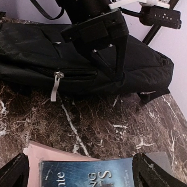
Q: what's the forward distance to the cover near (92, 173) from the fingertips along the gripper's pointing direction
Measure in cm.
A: 2
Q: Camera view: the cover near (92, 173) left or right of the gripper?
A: right
